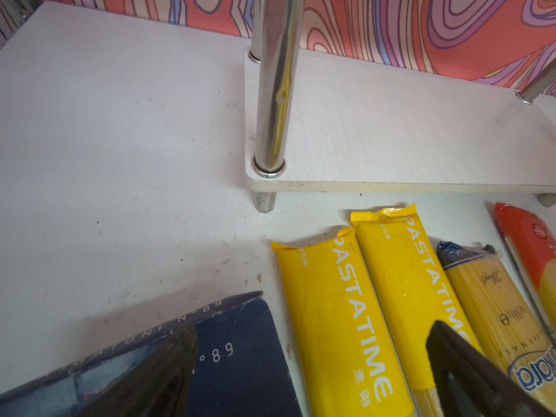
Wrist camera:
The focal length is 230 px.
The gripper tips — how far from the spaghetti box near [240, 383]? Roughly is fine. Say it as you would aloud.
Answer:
Three inches.
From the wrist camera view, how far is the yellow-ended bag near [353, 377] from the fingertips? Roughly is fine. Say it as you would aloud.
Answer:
Five inches.
